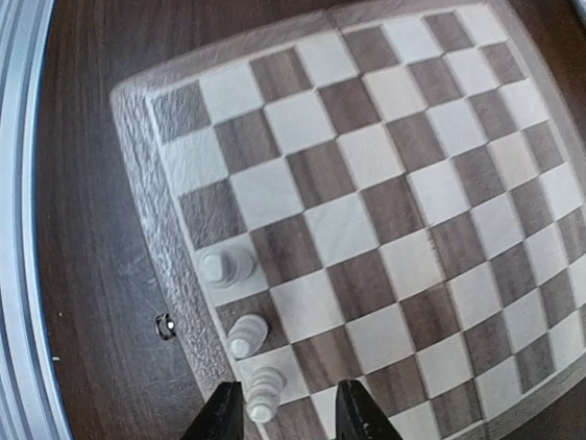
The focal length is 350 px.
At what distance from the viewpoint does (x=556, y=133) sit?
186mm

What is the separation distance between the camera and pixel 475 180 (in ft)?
0.594

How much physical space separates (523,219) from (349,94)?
0.126m

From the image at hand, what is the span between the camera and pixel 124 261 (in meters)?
0.199

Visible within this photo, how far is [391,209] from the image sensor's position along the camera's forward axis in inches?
7.05

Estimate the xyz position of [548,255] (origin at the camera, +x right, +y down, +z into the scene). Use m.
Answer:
(0.157, 0.023, 0.178)

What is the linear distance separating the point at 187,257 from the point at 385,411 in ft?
0.441

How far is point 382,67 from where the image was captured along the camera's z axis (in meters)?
0.187

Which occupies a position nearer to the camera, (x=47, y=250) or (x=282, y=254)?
(x=282, y=254)

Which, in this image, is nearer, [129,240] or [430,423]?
[430,423]

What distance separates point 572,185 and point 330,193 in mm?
167

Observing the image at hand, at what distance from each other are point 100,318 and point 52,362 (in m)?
0.057

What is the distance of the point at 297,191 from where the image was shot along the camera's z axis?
18.0 cm

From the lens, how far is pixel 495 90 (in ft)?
0.616

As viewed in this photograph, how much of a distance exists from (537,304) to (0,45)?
461 millimetres

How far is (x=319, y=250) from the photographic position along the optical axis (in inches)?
6.97

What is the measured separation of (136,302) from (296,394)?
109 millimetres

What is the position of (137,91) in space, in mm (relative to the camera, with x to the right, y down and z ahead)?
(-92, -75, 185)

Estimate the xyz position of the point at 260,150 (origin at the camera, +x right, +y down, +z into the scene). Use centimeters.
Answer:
(-1.7, -3.6, 18.2)

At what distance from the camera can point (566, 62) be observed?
0.718ft

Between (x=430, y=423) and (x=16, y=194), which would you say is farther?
(x=16, y=194)
